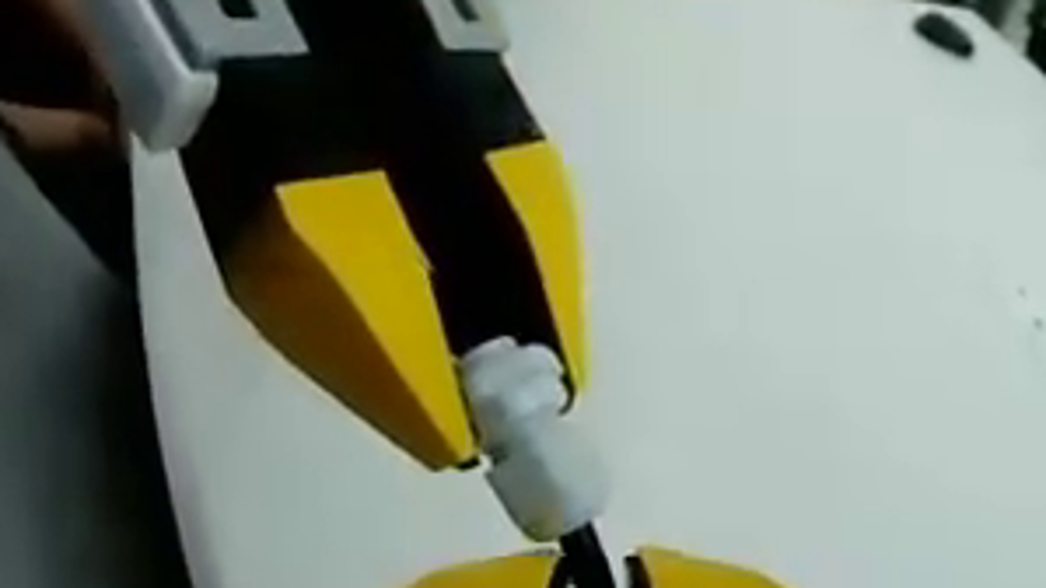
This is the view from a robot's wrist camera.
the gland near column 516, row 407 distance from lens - 4.2 in
